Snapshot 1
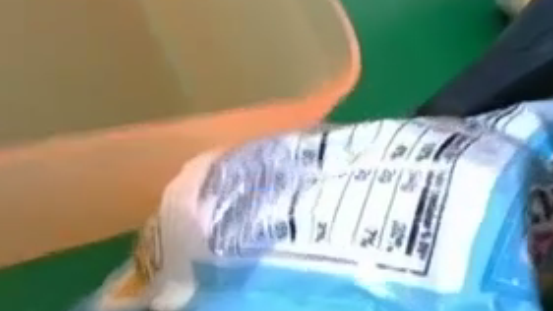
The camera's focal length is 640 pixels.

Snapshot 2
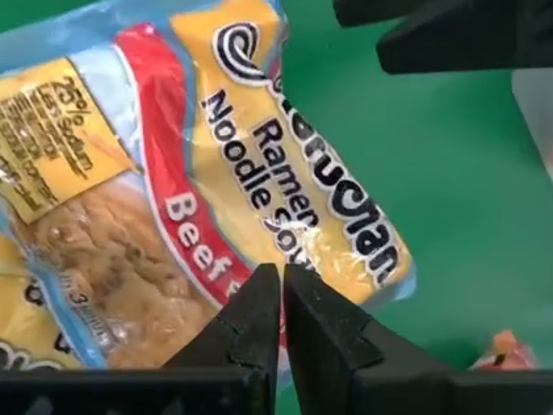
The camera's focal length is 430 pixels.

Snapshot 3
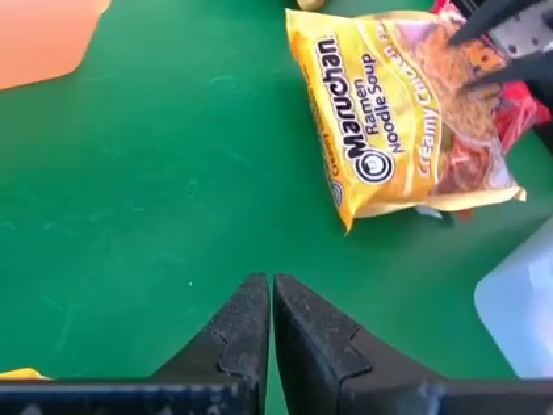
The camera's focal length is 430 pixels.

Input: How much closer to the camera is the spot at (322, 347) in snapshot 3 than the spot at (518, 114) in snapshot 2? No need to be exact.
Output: 12 inches
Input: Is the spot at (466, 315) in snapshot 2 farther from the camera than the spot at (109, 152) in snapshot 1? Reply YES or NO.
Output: YES
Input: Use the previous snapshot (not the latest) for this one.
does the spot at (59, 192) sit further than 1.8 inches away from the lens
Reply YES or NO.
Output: YES
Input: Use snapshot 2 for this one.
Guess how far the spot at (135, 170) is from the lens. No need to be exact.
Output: 4 inches
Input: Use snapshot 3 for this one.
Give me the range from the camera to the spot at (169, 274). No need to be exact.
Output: 8 inches
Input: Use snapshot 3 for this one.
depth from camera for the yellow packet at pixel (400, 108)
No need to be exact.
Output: 10 inches
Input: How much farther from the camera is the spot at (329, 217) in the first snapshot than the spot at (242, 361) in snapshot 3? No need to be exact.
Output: 1 inch
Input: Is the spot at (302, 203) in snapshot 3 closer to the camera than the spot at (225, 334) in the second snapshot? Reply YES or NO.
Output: NO
